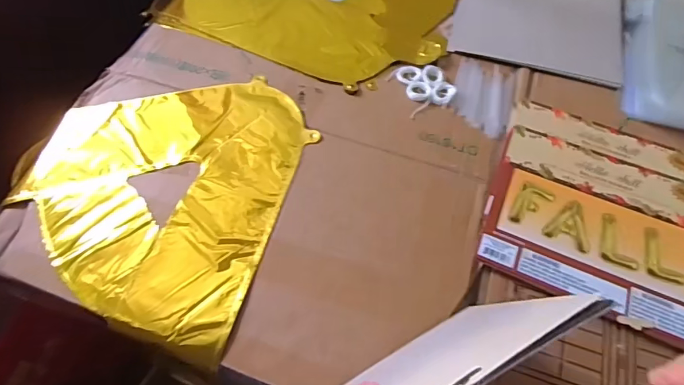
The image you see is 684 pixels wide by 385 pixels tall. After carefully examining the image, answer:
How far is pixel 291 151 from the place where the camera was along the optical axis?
1.648ft

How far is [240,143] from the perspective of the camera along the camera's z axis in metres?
0.507

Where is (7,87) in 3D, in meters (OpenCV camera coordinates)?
(-0.585, -0.183, 0.775)

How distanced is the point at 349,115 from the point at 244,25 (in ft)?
0.703

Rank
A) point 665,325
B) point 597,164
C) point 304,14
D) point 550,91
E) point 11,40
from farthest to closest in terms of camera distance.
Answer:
point 11,40
point 304,14
point 550,91
point 597,164
point 665,325

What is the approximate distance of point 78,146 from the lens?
511mm

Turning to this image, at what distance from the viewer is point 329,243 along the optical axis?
0.451m

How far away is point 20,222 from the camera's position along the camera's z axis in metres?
0.486

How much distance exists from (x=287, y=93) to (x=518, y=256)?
30.6cm

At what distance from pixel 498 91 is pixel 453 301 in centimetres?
26.0

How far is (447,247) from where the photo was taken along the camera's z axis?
0.451 m

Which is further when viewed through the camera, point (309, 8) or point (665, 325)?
point (309, 8)

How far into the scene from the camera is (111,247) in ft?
1.472

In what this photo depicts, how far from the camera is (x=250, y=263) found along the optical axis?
0.442 m

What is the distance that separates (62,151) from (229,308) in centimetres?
28.4

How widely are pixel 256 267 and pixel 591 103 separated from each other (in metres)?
0.418

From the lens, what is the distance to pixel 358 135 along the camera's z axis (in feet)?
1.694

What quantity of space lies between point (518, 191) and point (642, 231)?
0.382ft

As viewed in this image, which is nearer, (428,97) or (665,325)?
(665,325)

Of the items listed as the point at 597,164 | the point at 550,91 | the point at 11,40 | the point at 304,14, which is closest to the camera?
the point at 597,164

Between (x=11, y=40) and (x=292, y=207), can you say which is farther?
(x=11, y=40)

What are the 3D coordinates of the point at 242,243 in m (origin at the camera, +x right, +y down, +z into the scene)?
(-0.098, 0.050, 0.452)

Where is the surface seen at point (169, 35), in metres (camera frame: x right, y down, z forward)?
(-0.237, -0.214, 0.610)
